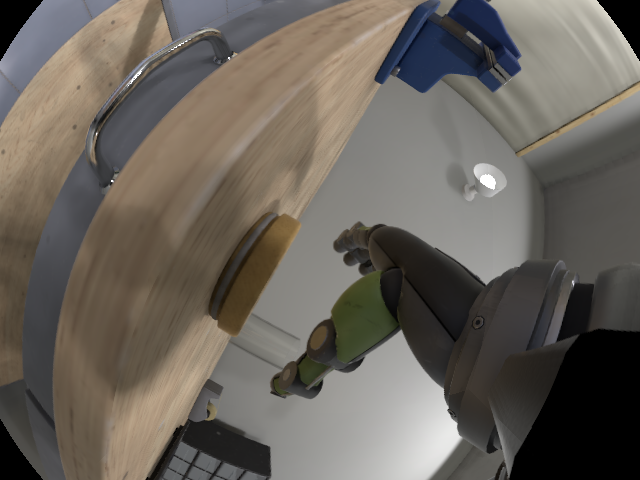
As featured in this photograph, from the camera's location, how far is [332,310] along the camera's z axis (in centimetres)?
9.8

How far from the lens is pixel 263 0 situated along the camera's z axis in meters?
0.685

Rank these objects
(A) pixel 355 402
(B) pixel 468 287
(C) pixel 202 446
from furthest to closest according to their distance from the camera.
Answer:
(A) pixel 355 402, (C) pixel 202 446, (B) pixel 468 287

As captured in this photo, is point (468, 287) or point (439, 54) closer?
point (468, 287)

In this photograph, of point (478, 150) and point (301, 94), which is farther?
point (478, 150)

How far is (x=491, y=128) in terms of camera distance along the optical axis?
111.9 centimetres

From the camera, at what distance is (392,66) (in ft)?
0.636

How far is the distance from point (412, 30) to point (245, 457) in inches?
38.53

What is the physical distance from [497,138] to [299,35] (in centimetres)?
178.1

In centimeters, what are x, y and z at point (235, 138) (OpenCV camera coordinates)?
(-2.5, -3.1, 5.8)

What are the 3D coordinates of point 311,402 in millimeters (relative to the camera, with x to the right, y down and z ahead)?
(-30, 573, 633)

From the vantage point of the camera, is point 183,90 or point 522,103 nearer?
point 183,90

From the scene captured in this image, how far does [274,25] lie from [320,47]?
151 millimetres

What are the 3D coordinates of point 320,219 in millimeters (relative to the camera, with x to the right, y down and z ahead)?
(2, -69, 744)

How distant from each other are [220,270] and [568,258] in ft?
6.216

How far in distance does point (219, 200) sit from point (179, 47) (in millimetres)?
116

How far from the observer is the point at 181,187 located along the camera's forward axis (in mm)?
53

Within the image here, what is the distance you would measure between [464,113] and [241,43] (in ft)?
4.995

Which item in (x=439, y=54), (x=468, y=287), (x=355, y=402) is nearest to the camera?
(x=468, y=287)

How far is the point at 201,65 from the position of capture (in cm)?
12.0

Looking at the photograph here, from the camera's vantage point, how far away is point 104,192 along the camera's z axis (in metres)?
0.090

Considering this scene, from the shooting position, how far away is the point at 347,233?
18.4cm

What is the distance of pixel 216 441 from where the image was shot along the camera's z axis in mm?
422
